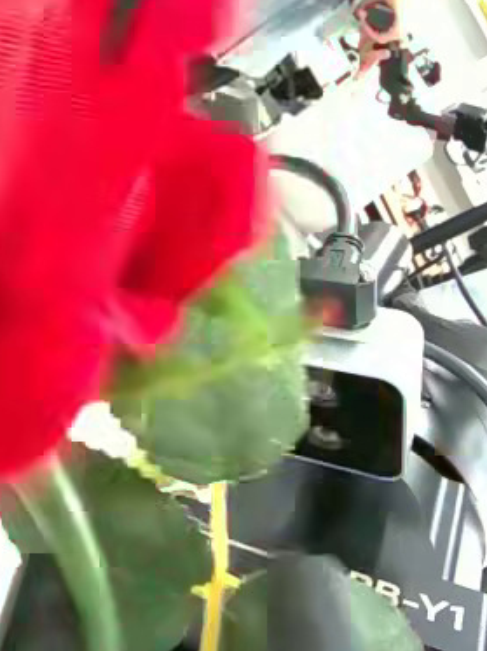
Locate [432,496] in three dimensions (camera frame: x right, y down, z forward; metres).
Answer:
(0.056, 0.050, 0.219)

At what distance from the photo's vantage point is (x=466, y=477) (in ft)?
0.766

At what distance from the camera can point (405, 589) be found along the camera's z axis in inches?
7.55

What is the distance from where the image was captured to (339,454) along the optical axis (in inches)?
7.39

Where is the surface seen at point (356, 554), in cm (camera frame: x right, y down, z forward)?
(3.1, 6.2, 20.3)

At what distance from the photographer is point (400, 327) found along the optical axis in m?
0.179

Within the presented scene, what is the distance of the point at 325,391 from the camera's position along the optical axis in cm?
17.5

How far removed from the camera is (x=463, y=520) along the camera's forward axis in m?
0.218

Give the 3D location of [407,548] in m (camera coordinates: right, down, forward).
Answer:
(0.045, 0.061, 0.202)

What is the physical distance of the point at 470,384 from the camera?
25.1 centimetres

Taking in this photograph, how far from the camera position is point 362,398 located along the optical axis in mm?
172

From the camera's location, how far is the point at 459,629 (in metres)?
0.180
